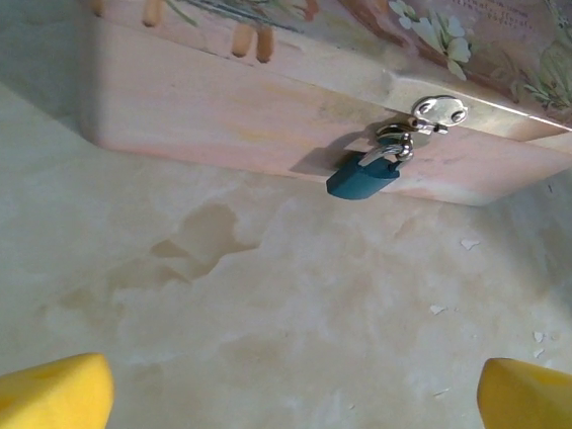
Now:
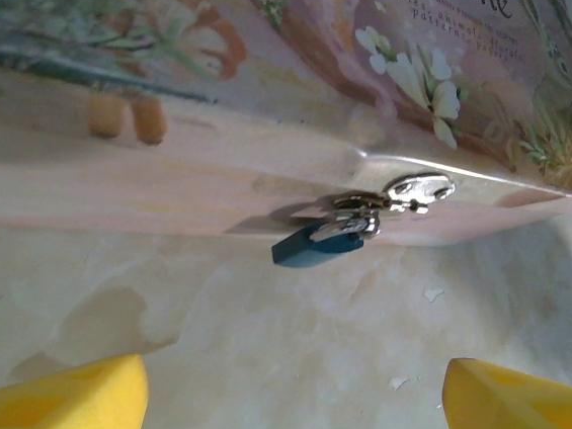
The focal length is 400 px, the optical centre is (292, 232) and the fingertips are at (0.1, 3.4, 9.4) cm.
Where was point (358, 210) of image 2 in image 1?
[396, 136]
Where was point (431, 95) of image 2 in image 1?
[446, 45]
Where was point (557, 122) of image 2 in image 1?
[564, 76]
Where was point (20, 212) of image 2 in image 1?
[164, 137]
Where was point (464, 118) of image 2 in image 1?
[473, 63]
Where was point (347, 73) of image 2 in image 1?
[382, 26]
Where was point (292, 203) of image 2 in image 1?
[346, 133]
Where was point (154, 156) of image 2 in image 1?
[262, 75]
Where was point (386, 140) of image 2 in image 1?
[410, 68]
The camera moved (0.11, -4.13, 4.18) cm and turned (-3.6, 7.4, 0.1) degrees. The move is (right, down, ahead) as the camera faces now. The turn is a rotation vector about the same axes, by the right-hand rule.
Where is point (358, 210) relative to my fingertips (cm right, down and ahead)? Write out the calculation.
In image 1: (396, 136)
Lens distortion: small
With the camera's turn undone = (396, 136) rotated by (3.6, -7.4, -0.1) degrees = (343, 112)
Disparity in y = 112 - 210 = -98 px
Pixels from centre = 112 - 232 = -120 px
Depth = (focal length · move down - pixels from centre · move ahead) / disparity = (400 · (-4.13) - (-120) · 4.18) / (-98) = (-1652 - (-501.6)) / (-98) = -1150.4 / (-98) = 11.7 cm
Right of the camera = (x - centre x) · depth / focal length = (358 - 292) · 11.7 / 400 = 1.9 cm
Down from the camera = (y - centre y) · depth / focal length = (210 - 232) · 11.7 / 400 = -0.6 cm
From the fingertips = (right, down, depth) - fingertips = (1.9, -0.6, 11.7) - (0.1, 3.4, 9.4) = (1.8, -4.0, 2.3) cm
Would closing now pinch that exact spot? no
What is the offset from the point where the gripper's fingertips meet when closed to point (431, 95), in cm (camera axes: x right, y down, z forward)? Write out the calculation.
In image 1: (446, 45)
Lens distortion: small
With the camera's turn undone = (446, 45) rotated by (3.6, -7.4, -0.1) degrees = (393, 22)
Disparity in y = 22 - 95 = -73 px
Pixels from centre = 22 - 232 = -210 px
Depth = (focal length · move down - pixels from centre · move ahead) / disparity = (400 · (-4.13) - (-210) · 4.18) / (-73) = (-1652 - (-877.8)) / (-73) = -774.2 / (-73) = 10.6 cm
Right of the camera = (x - centre x) · depth / focal length = (431 - 292) · 10.6 / 400 = 3.7 cm
Down from the camera = (y - centre y) · depth / focal length = (95 - 232) · 10.6 / 400 = -3.6 cm
From the fingertips = (right, down, depth) - fingertips = (3.7, -3.6, 10.6) - (0.1, 3.4, 9.4) = (3.6, -7.0, 1.2) cm
Would closing now pinch that exact spot? no
